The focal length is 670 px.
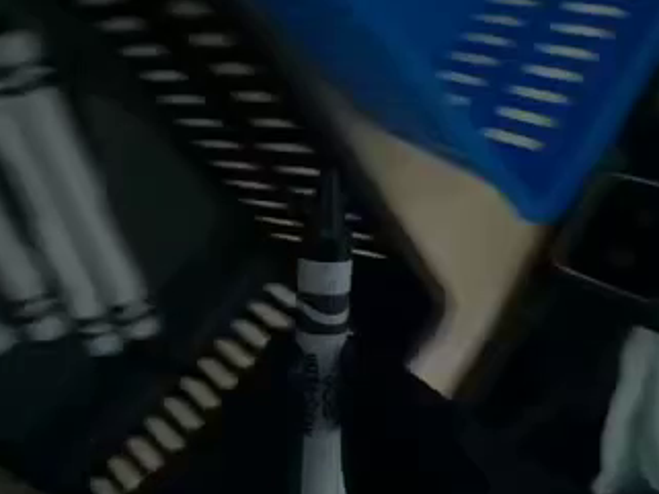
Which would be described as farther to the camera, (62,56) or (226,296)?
(226,296)

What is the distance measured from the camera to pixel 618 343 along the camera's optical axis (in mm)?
259

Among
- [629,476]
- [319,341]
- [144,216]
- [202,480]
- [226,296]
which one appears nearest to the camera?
[202,480]

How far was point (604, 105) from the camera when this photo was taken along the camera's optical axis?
177mm

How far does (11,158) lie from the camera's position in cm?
13.7

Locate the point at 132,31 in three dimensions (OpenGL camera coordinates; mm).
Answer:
(-40, 44, -133)

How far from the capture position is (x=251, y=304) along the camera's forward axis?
0.181 meters

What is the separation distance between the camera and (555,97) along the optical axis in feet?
0.606

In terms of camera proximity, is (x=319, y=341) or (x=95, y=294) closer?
(x=319, y=341)

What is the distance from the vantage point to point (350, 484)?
89 mm

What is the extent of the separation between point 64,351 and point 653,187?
0.212 metres

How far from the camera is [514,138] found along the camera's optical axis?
0.601ft

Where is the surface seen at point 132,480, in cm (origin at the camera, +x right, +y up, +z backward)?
(-5.1, -6.1, -16.7)

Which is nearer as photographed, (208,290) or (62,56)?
(62,56)

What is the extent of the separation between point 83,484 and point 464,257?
148mm

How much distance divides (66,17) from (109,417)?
100mm

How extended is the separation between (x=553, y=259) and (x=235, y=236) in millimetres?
141

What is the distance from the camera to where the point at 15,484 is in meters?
0.155

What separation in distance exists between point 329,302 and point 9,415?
0.102 m

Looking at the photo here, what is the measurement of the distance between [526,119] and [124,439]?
13.8cm

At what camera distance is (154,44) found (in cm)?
13.1

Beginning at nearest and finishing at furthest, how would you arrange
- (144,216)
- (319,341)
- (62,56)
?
(319,341) → (62,56) → (144,216)

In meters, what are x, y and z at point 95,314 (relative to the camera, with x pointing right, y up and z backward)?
(-0.058, -0.017, -0.159)
